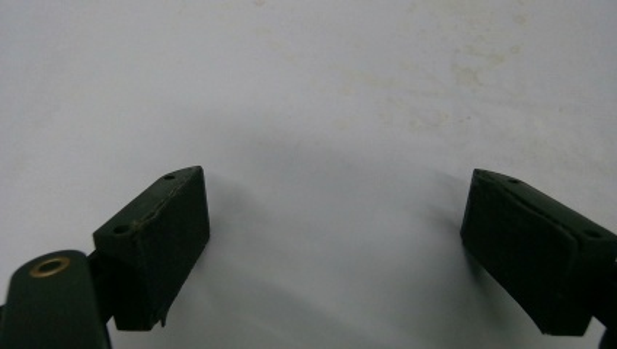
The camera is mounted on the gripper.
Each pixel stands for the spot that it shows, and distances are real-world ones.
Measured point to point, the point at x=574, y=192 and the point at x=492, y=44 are 75 mm apart.
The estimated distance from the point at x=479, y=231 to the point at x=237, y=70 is 113 mm.
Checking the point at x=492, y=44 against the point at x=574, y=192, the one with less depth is the point at x=574, y=192.
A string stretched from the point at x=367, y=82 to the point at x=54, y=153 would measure 127 mm.
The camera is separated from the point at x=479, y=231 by 99 mm.
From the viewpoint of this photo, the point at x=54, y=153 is 119 mm away.
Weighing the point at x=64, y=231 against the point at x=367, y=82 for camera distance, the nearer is the point at x=64, y=231.
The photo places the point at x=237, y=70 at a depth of 139 mm.
